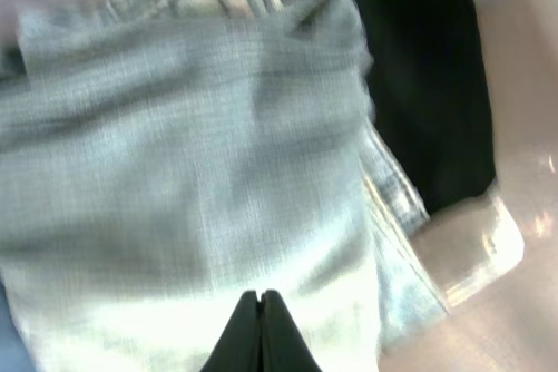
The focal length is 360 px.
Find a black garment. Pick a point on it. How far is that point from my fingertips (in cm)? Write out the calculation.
Where the fingertips would meet: at (261, 309), depth ≈ 9.5 cm
Black garment: at (426, 78), depth ≈ 23.9 cm
Ahead = object depth − fingertip depth = 23.9 − 9.5 = 14.4 cm
Right of the fingertips ≈ 10.8 cm
Down from the fingertips ≈ -10.2 cm
Total distance = √(ahead² + right² + down²) = √(14.4² + 10.8² + (-10.2)²) = 20.7 cm
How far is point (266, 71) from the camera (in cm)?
22.5
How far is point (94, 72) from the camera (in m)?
0.214
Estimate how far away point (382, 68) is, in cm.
23.6
